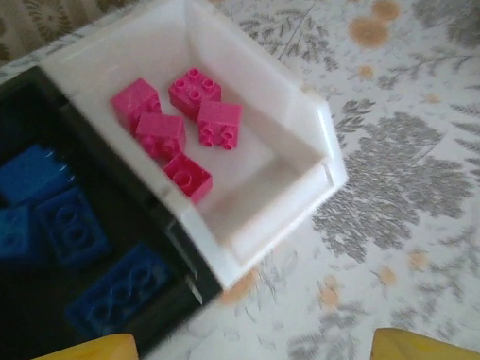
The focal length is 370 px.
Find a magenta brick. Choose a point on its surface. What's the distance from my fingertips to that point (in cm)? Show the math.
Where the fingertips would meet: pixel (254, 349), depth ≈ 9.4 cm
Magenta brick: pixel (192, 89), depth ≈ 30.0 cm
Ahead = object depth - fingertip depth = 30.0 - 9.4 = 20.6 cm
Right of the fingertips ≈ -4.6 cm
Down from the fingertips ≈ -13.7 cm
Distance = √(ahead² + right² + down²) = √(20.6² + (-4.6)² + (-13.7)²) = 25.2 cm
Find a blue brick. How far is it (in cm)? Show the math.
Location: (77, 237)
Edge pixels: (55, 195), (89, 263)
Apparent span = √((89 - 55)² + (263 - 195)²) = 76 px
Real span ≈ 5.3 cm
Distance = focal length · real span / apparent span = 370 · 5.3 / 76 = 25.8 cm
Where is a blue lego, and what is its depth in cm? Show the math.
Location: (110, 303)
Edge pixels: (80, 330), (159, 258)
Apparent span = √((159 - 80)² + (330 - 258)²) = 107 px
Real span ≈ 6.4 cm
Distance = focal length · real span / apparent span = 370 · 6.4 / 107 = 22.1 cm
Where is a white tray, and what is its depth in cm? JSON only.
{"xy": [284, 167], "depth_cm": 30.1}
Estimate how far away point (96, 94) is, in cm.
26.6
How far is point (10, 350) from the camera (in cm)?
19.8
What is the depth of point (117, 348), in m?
0.082
